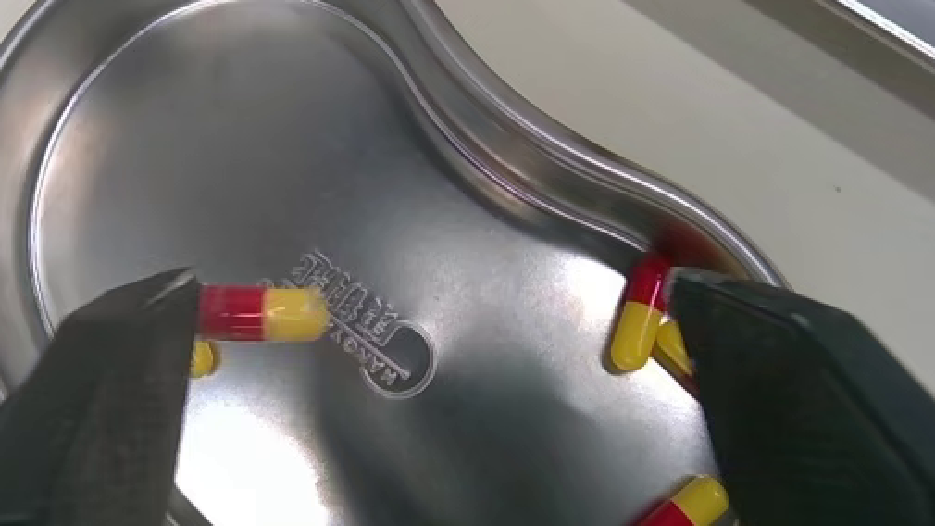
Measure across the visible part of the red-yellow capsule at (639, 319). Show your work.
True size ≈ 2.4 cm
Edges: (626, 370), (657, 256)
Apparent size = √((657 - 626)² + (370 - 256)²) = 118 px
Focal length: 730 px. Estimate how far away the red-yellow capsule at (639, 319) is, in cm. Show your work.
Depth = focal length · true size / apparent size = 730 · 2.4 / 118 = 14.8 cm
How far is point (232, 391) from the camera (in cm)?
15.2
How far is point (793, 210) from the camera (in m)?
0.151
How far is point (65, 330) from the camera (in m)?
0.077
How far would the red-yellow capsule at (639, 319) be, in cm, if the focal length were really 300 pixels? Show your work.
Depth = focal length · true size / apparent size = 300 · 2.4 / 118 = 6.1 cm
